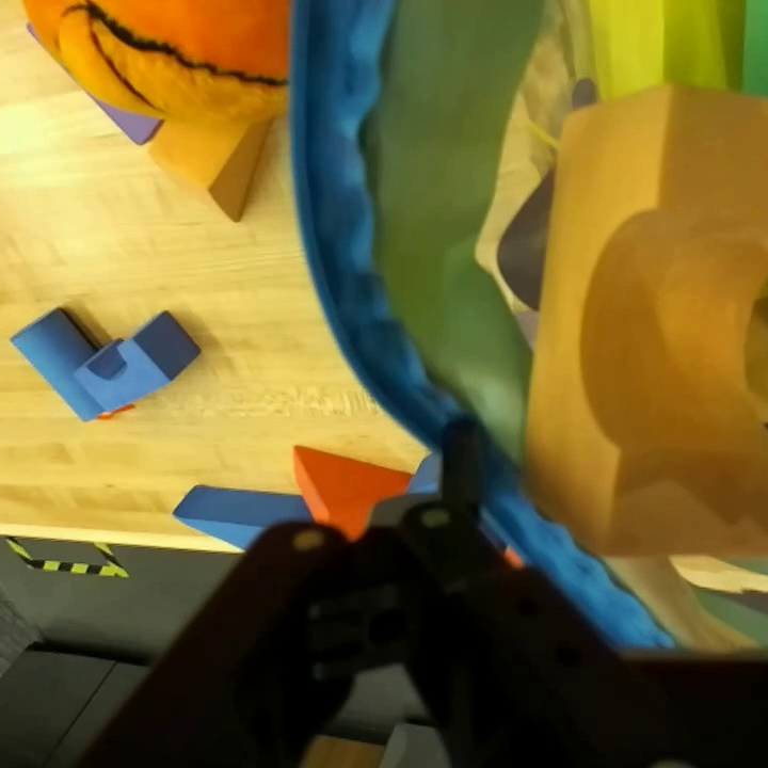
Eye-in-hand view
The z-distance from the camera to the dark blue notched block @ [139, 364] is 51.0 centimetres.
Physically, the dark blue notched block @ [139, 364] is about 8.1 centimetres in length.
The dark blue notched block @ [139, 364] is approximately 3.8 centimetres in width.
